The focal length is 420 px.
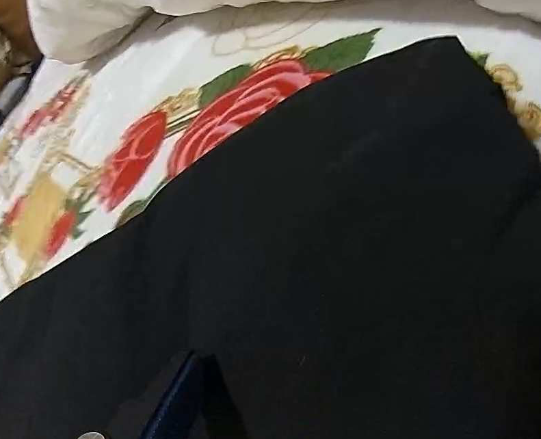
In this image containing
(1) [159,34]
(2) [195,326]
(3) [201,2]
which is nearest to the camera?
(2) [195,326]

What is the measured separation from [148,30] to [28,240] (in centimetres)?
30.5

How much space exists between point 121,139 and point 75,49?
0.269m

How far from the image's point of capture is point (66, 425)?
0.529 ft

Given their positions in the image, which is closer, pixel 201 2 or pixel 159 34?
pixel 201 2

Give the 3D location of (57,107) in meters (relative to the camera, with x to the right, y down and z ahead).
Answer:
(-0.366, -0.192, 0.634)

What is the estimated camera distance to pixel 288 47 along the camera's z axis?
0.271m

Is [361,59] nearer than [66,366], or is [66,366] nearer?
[66,366]

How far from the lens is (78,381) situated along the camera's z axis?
0.555ft

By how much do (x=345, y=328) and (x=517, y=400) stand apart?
5.3cm

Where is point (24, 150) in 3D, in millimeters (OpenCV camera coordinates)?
(-427, -124, 633)

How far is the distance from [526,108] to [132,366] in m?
0.188

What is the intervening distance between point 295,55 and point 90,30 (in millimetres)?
361

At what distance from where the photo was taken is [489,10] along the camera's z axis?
0.182 m

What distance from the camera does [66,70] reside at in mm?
800

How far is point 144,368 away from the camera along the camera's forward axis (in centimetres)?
15.3

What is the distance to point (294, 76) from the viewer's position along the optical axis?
0.245m

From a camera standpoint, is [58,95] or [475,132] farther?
[58,95]

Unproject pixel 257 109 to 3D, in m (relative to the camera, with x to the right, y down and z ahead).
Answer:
(-0.009, -0.066, 0.248)

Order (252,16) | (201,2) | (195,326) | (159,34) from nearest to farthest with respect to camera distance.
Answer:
(195,326) → (201,2) → (252,16) → (159,34)

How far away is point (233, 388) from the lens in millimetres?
129

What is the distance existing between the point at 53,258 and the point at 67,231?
1.05 inches

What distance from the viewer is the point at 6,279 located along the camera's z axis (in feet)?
1.269
